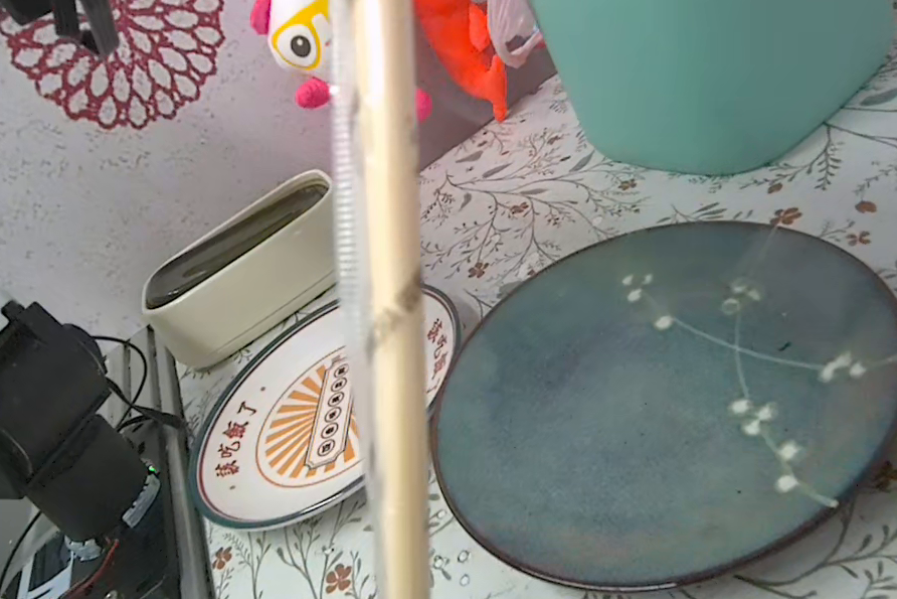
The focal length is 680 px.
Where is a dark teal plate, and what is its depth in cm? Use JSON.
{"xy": [678, 393], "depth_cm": 32.1}
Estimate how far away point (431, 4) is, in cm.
69.7
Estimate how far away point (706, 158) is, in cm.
45.1
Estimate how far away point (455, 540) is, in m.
0.327
